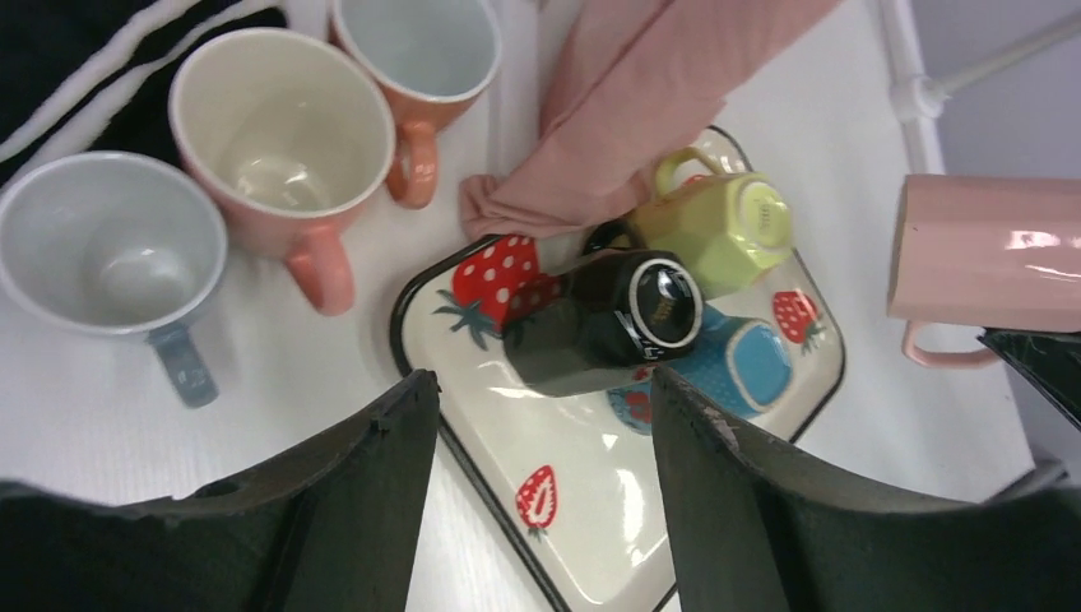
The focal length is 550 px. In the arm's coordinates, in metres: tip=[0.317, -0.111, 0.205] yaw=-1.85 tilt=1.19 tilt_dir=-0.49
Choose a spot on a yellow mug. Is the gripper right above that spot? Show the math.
Yellow mug: at (714, 217)
Going straight down, the gripper lands at: (391, 417)
Gap right in the image: about 0.159 m
Gap up in the image: about 0.114 m
Image right, in the arm's axes = (cos(yaw), sin(yaw)) = (cos(-1.85), sin(-1.85)) = (-0.276, -0.961)
Image up, in the arm's axes = (-sin(yaw), cos(yaw)) = (0.961, -0.276)
Move = gap right * image right + gap up * image up = 0.159 * (-0.276, -0.961) + 0.114 * (0.961, -0.276) = (0.066, -0.184) m
New position = tip + move = (0.317, -0.111) + (0.066, -0.184) = (0.383, -0.295) m
Distance to move = sqrt(0.066^2 + (-0.184)^2) = 0.195 m
Lined up (within 0.02 m)? 0.195 >= 0.02, so no
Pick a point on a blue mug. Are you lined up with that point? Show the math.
Blue mug: at (752, 364)
Going straight down, the gripper lands at: (391, 417)
Gap right in the image: about 0.180 m
Gap up in the image: about 0.028 m
Image right, in the arm's axes = (cos(yaw), sin(yaw)) = (cos(-1.85), sin(-1.85)) = (-0.276, -0.961)
Image up, in the arm's axes = (-sin(yaw), cos(yaw)) = (0.961, -0.276)
Move = gap right * image right + gap up * image up = 0.180 * (-0.276, -0.961) + 0.028 * (0.961, -0.276) = (-0.023, -0.181) m
New position = tip + move = (0.317, -0.111) + (-0.023, -0.181) = (0.294, -0.292) m
Distance to move = sqrt((-0.023)^2 + (-0.181)^2) = 0.182 m
Lined up (within 0.02 m)? 0.182 >= 0.02, so no
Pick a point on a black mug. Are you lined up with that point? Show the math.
Black mug: at (613, 320)
Going straight down, the gripper lands at: (391, 417)
Gap right in the image: about 0.083 m
Gap up in the image: about 0.042 m
Image right, in the arm's axes = (cos(yaw), sin(yaw)) = (cos(-1.85), sin(-1.85)) = (-0.276, -0.961)
Image up, in the arm's axes = (-sin(yaw), cos(yaw)) = (0.961, -0.276)
Move = gap right * image right + gap up * image up = 0.083 * (-0.276, -0.961) + 0.042 * (0.961, -0.276) = (0.017, -0.091) m
New position = tip + move = (0.317, -0.111) + (0.017, -0.091) = (0.334, -0.202) m
Distance to move = sqrt(0.017^2 + (-0.091)^2) = 0.093 m
Lined up (within 0.02 m)? 0.093 >= 0.02, so no
